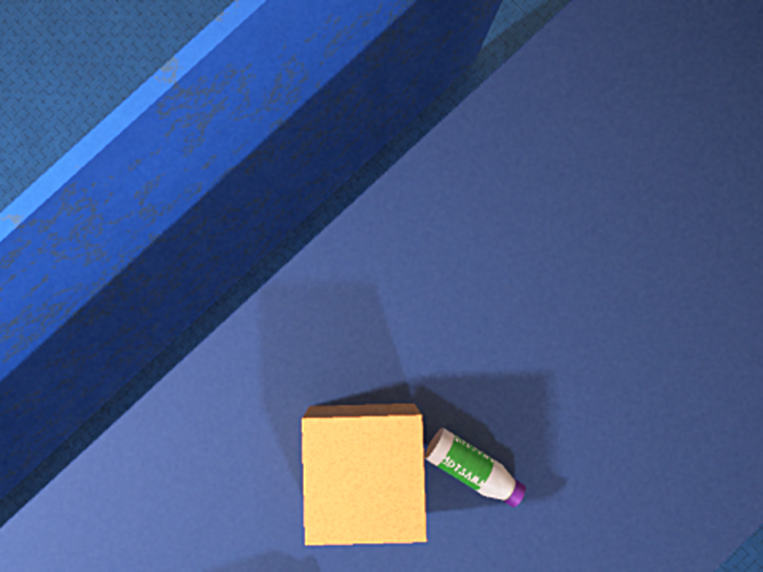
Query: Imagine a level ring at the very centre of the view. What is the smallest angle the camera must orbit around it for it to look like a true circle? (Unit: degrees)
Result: 4 deg
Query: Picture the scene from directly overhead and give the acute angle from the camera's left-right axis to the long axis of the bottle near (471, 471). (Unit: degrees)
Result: 32 deg
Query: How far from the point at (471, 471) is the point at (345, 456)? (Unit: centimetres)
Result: 16 cm
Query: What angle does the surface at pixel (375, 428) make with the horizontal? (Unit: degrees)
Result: 0 deg
